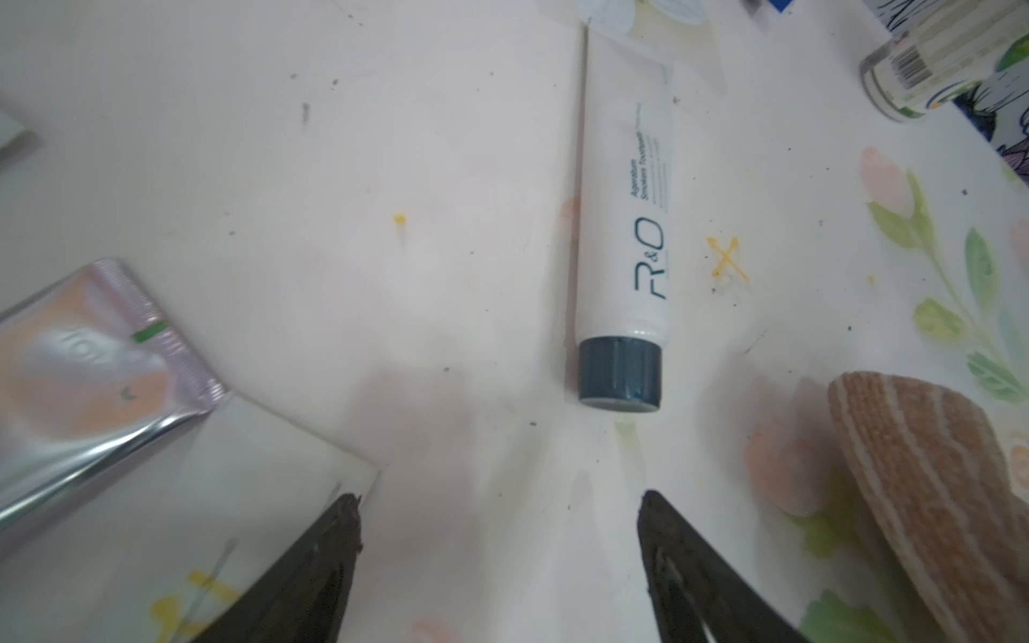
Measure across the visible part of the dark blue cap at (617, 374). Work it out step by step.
True span ~ 2.8 cm
Opposite edges: (579, 374), (661, 374)
Span in pixels = 661 - 579 = 82 px
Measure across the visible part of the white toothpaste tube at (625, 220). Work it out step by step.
True span ~ 3.4 cm
Opposite edges: (581, 218), (667, 222)
Span in pixels = sqrt((667 - 581)**2 + (222 - 218)**2) = 86 px
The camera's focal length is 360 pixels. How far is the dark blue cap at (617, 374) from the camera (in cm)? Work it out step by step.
Depth = focal length * true span / span in pixels = 360 * 2.8 / 82 = 12.3 cm
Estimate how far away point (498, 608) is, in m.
0.113
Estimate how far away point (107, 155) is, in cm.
11.1
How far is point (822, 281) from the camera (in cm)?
18.4
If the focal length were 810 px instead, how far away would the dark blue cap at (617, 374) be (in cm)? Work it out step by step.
Depth = focal length * true span / span in pixels = 810 * 2.8 / 82 = 27.7 cm
